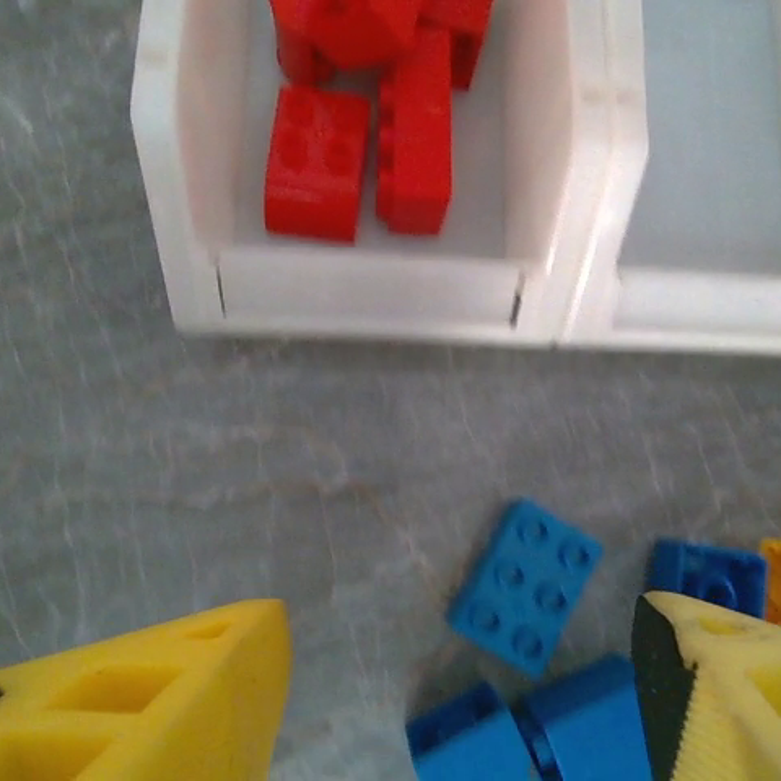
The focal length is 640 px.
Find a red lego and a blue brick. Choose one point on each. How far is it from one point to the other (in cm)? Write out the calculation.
Red lego: at (319, 134), depth ≈ 21.7 cm
Blue brick: at (514, 602), depth ≈ 20.4 cm
Gap in the image plane ≈ 16.8 cm
Depth gap = 21.7 − 20.4 = 1.3 cm
Straight-line distance = √(gap in the image plane² + depth gap²) = √(16.8² + 1.3²) = 16.9 cm
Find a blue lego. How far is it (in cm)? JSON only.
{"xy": [721, 576], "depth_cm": 21.3}
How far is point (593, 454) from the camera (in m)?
0.237
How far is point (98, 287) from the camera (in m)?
0.221
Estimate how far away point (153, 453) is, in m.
0.214
